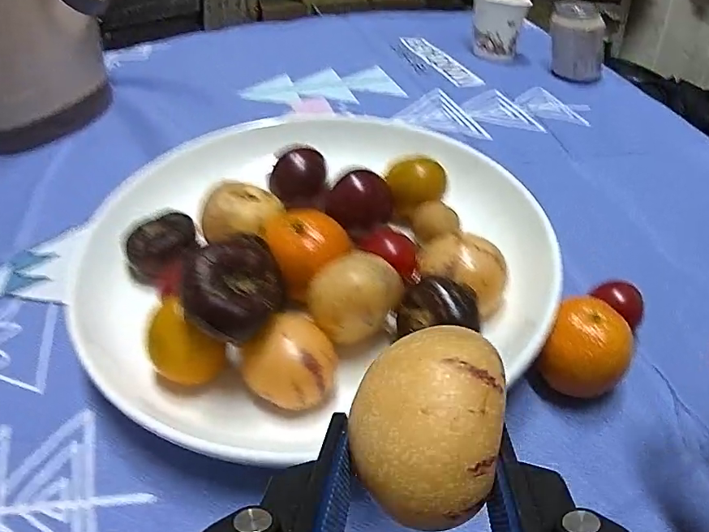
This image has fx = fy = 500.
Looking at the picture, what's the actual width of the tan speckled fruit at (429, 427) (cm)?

3.2 centimetres.

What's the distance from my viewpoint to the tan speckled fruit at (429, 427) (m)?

0.091 metres.

